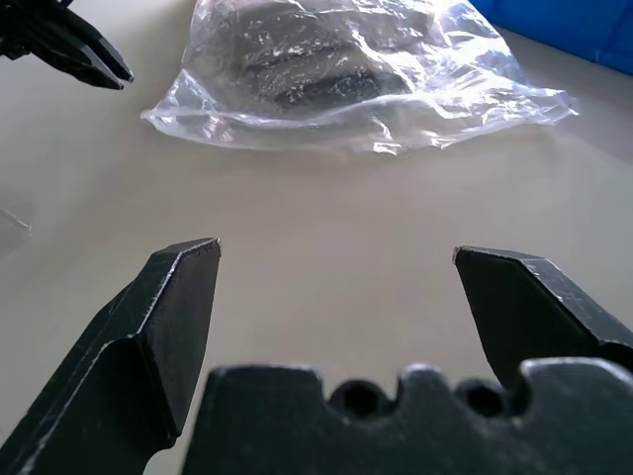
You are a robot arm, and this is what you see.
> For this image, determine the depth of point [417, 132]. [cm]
25.7cm
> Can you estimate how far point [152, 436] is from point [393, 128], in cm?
23.6cm
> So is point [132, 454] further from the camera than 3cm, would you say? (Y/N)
Y
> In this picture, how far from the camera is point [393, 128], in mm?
260mm
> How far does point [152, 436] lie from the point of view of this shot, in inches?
2.6in
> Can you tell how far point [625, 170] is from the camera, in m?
0.233m
